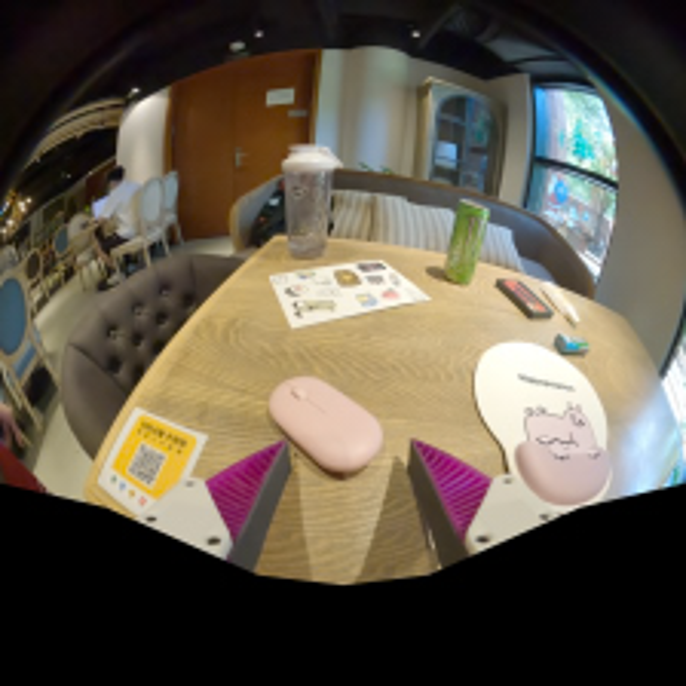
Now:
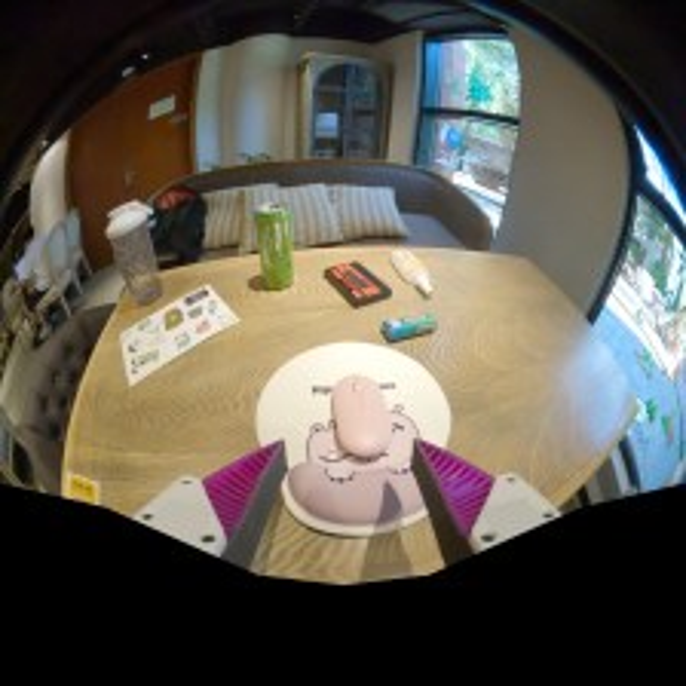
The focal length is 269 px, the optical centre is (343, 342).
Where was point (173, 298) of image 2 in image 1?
[339, 261]
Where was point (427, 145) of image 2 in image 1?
[536, 194]
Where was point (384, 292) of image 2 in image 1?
[548, 312]
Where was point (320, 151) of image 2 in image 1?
[438, 179]
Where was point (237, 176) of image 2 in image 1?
[368, 181]
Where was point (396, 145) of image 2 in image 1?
[508, 188]
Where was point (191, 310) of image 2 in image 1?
[369, 276]
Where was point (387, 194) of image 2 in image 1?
[507, 234]
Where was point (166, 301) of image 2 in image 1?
[332, 262]
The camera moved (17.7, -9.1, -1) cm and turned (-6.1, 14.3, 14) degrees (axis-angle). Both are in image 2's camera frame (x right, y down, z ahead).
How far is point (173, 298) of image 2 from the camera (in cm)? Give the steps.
Match in image 1: (339, 261)
Lens distortion: too large to triangulate
Depth by eye ≈ 45.4 cm
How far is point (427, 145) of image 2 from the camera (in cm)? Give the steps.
Match in image 1: (536, 194)
Lens distortion: too large to triangulate
Depth by eye ≈ 180.5 cm
